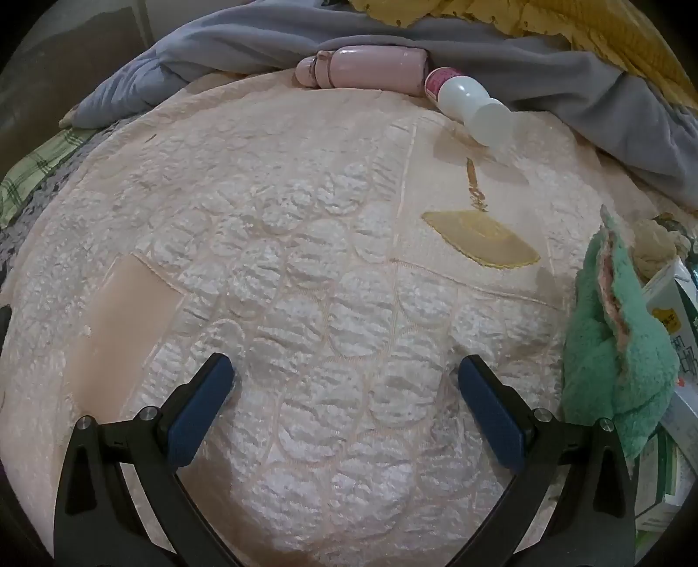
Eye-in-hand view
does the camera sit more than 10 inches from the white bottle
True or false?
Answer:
False
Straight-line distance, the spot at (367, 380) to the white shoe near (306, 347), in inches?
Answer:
No white shoe in this image
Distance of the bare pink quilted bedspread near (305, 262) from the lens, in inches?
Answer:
5.2 inches
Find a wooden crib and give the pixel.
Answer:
Can't see any wooden crib
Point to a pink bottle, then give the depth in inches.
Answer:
(371, 67), 8.7 inches
